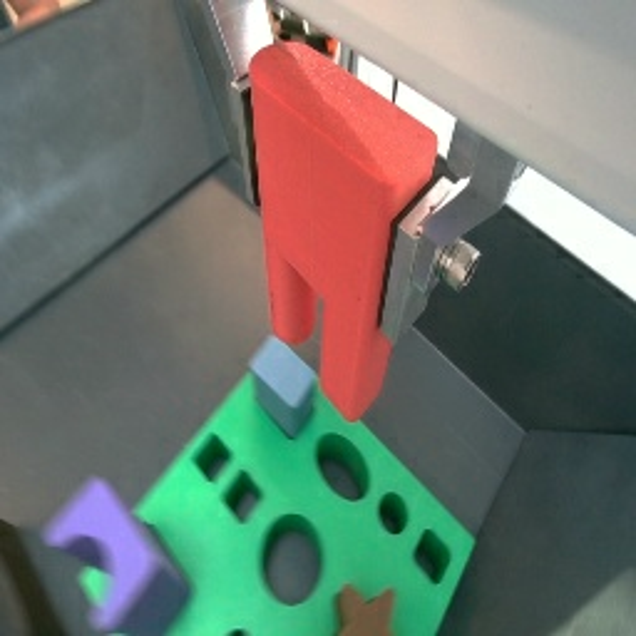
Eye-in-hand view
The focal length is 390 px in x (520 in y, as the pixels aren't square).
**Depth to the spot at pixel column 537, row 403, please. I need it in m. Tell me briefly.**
0.403 m or so.

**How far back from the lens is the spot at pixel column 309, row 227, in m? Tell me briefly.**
It's roughly 0.137 m from the lens.

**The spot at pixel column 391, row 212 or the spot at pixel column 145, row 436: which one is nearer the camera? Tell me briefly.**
That would be the spot at pixel column 391, row 212.

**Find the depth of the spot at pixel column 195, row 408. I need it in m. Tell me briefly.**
0.421 m.

